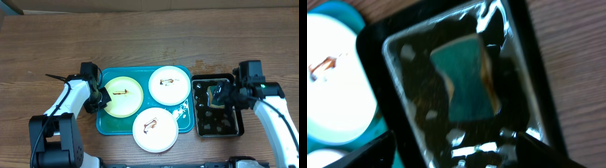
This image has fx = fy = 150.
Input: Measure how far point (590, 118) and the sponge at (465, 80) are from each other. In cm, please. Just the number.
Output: 15.3
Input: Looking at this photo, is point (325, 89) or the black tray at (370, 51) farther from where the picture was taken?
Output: point (325, 89)
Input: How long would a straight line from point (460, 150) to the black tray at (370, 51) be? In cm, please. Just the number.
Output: 18.0
